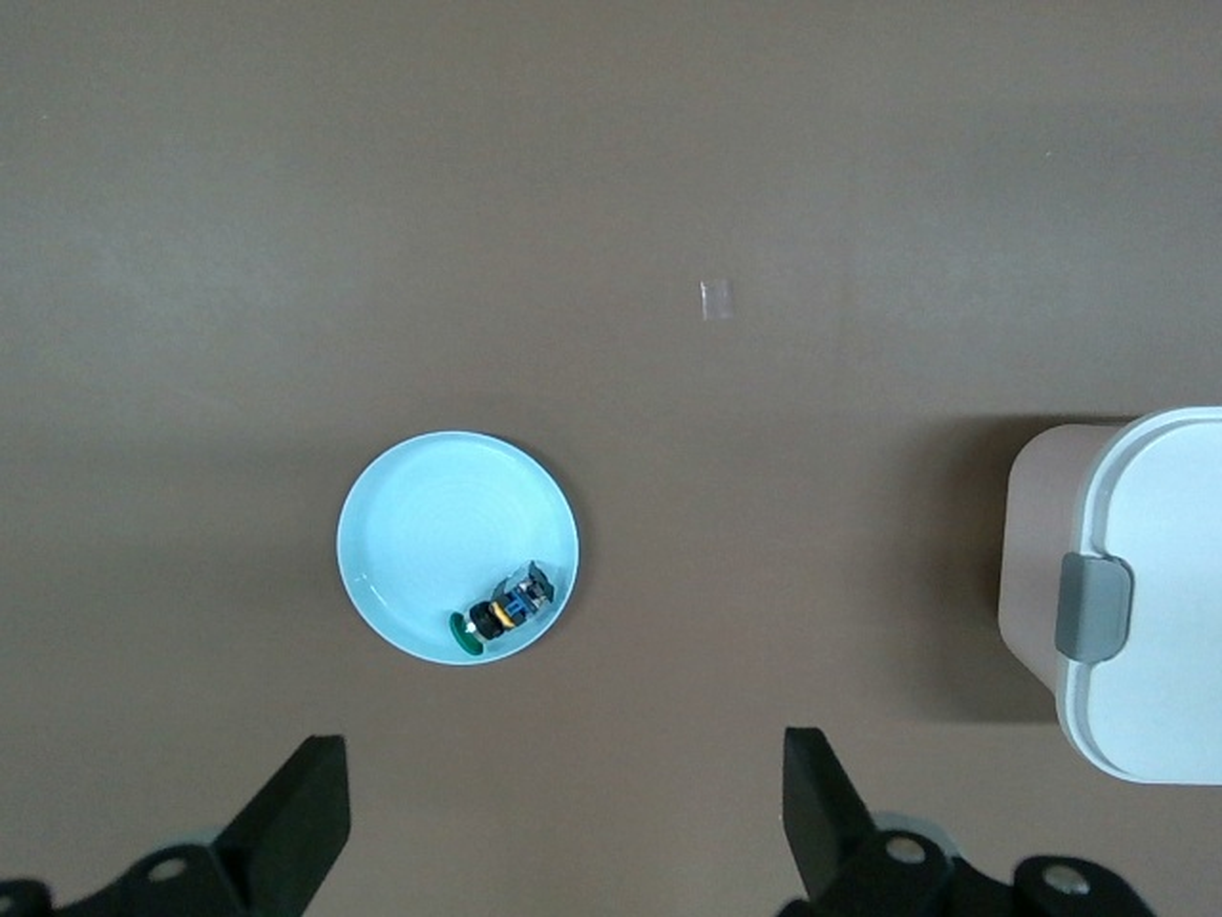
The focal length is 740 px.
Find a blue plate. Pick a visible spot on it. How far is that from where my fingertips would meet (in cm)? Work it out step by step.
Where the fingertips would meet: at (570, 746), depth ≈ 16.4 cm
Blue plate: at (430, 535), depth ≈ 58.1 cm
Ahead = object depth − fingertip depth = 58.1 − 16.4 = 41.7 cm
Right of the fingertips ≈ -13.6 cm
Down from the fingertips ≈ -0.8 cm
Distance = √(ahead² + right² + down²) = √(41.7² + (-13.6)² + (-0.8)²) = 43.9 cm
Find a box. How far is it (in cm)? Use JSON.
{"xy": [1148, 593], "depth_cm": 43.3}
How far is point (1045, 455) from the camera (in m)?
0.515
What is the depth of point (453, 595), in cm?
58.7
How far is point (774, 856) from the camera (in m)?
0.627
